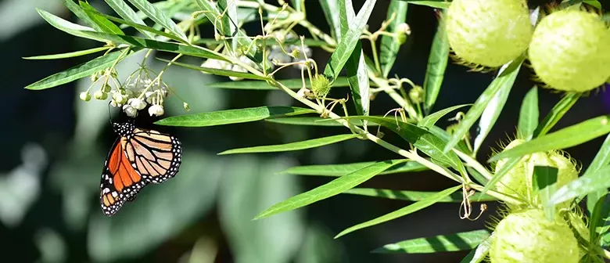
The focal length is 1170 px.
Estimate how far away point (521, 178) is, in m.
0.806
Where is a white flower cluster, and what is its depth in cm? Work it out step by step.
Position in the image: (132, 94)
Edge pixels: (81, 92), (186, 106)
Size in the image = sqrt((186 - 81)^2 + (106 - 92)^2) = 106 px
True size ≈ 8.2 cm
Depth = focal length * true size / size in the image = 1170 * 8.2 / 106 = 90.5 cm
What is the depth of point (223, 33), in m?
0.849
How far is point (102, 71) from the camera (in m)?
0.860
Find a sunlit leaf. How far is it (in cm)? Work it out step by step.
Position in the image: (231, 117)
Edge pixels: (155, 123), (313, 110)
Size in the image = sqrt((313 - 155)^2 + (123 - 110)^2) = 159 px
True size ≈ 11.2 cm
Depth = focal length * true size / size in the image = 1170 * 11.2 / 159 = 82.4 cm
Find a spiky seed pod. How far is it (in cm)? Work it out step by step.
Position in the image: (525, 174)
Edge pixels: (500, 179), (575, 167)
Size in the image = sqrt((575 - 500)^2 + (179 - 167)^2) = 76 px
True size ≈ 5.2 cm
Depth = focal length * true size / size in the image = 1170 * 5.2 / 76 = 80.1 cm
